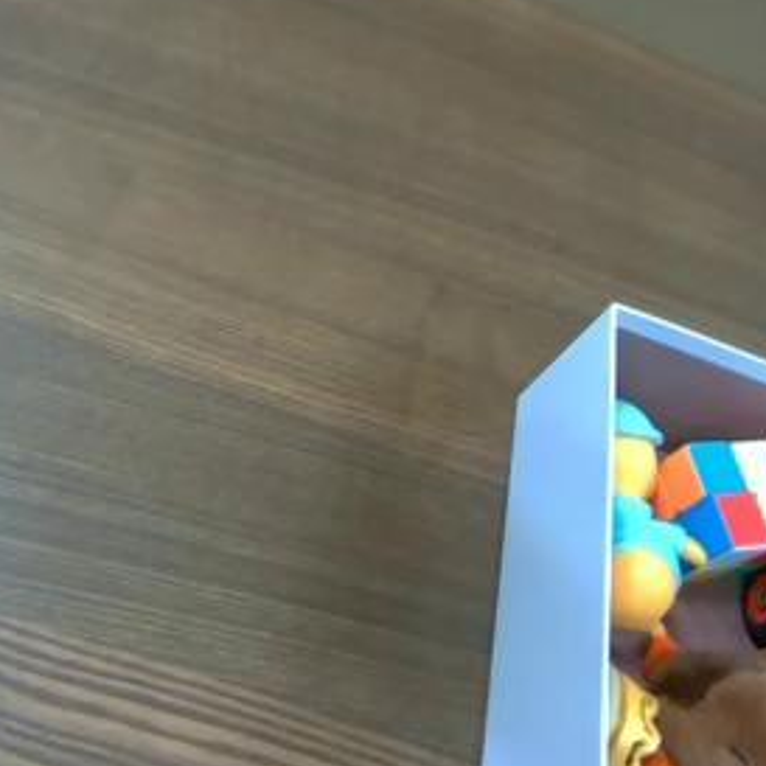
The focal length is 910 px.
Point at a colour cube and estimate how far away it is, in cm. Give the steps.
Position in the image: (728, 498)
Edges: (706, 440), (747, 563)
Size in the image = √((747 - 706)² + (563 - 440)²) = 130 px
True size ≈ 5.5 cm
Distance from the camera = focal length × true size / size in the image = 910 × 5.5 / 130 = 38.5 cm
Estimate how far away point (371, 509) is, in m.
0.396
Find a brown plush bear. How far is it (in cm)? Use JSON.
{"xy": [742, 728], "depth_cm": 32.7}
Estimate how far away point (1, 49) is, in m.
0.471
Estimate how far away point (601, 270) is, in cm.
52.6
